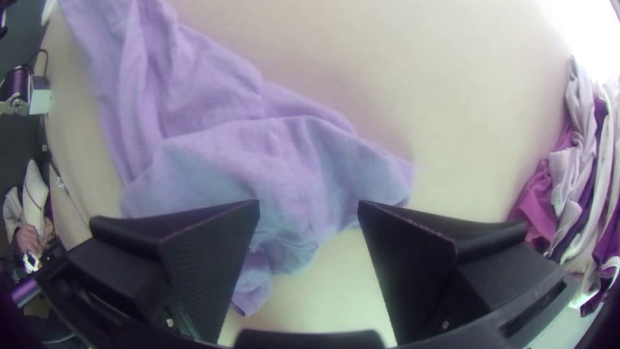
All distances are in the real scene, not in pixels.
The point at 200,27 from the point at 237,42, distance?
45 mm.

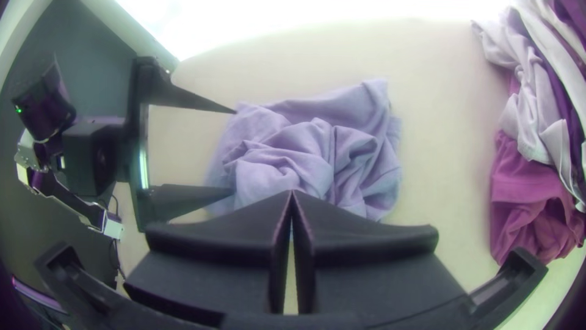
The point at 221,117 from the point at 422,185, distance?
345 mm.

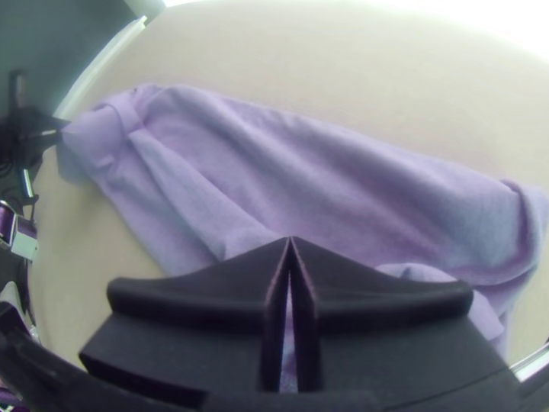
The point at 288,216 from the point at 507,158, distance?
167 mm.

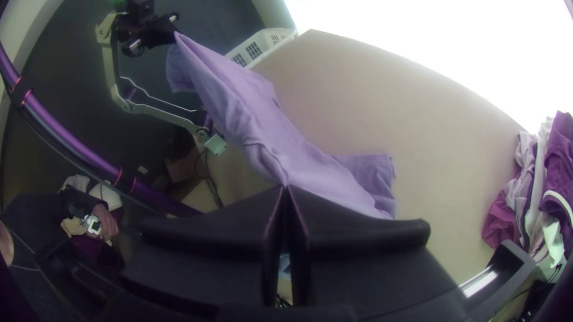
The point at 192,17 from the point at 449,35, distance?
1708 mm.

